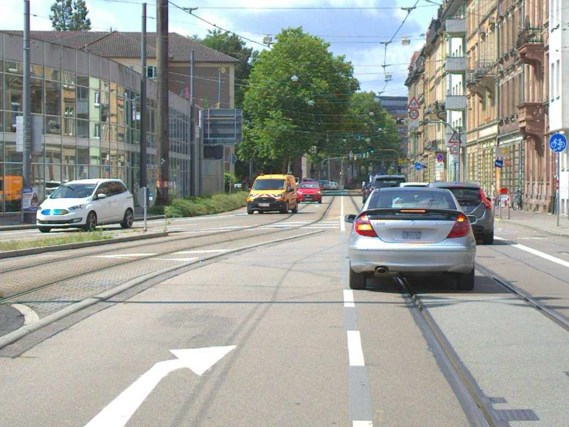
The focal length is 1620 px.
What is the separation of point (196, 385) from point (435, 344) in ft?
12.9

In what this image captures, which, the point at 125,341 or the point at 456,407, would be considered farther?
the point at 125,341

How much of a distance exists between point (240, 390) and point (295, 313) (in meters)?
7.01

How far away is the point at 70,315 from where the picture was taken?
18.1 m

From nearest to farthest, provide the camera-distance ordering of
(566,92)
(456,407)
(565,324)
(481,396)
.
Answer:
(456,407) → (481,396) → (565,324) → (566,92)

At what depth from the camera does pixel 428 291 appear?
74.4 ft

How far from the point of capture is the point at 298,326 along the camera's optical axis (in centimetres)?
1719

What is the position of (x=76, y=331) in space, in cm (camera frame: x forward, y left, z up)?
(1605, 206, -116)

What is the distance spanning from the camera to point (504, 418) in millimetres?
10622

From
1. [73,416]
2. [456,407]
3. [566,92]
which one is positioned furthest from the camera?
[566,92]

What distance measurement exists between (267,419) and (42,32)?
48200 millimetres

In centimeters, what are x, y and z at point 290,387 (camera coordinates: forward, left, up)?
(1225, -5, -130)

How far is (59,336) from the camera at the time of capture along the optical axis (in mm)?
15487

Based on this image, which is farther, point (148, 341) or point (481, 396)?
point (148, 341)

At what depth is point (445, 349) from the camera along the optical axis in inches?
591

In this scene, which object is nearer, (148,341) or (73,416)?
(73,416)

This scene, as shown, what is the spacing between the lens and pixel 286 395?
11.7 m

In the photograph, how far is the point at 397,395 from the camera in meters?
11.9

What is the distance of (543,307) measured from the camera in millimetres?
20477

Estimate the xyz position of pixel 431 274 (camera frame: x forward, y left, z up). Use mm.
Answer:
(20932, -1898, -790)

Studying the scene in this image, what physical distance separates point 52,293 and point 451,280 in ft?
17.7

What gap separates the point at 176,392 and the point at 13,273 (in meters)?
15.0

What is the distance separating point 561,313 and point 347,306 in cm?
259
